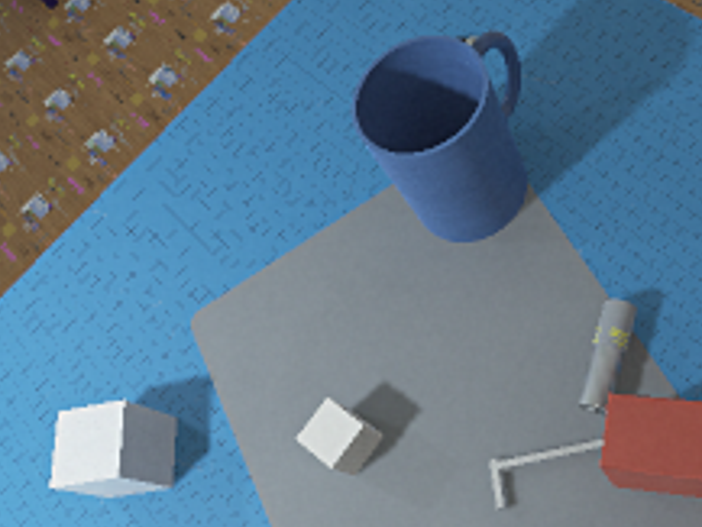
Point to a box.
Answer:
(690,447)

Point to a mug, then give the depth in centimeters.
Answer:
[428,111], 50.9 centimeters

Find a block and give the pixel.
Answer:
(341,438)

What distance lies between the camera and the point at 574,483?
0.401 m

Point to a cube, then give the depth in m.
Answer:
[114, 451], 0.496 m

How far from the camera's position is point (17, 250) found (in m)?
2.192

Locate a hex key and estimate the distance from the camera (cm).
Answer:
(535, 460), 41.1 cm

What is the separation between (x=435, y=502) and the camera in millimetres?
435

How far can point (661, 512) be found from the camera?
0.371 metres

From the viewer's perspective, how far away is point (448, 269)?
503 mm

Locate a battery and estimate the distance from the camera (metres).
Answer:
[606, 357], 0.405 metres
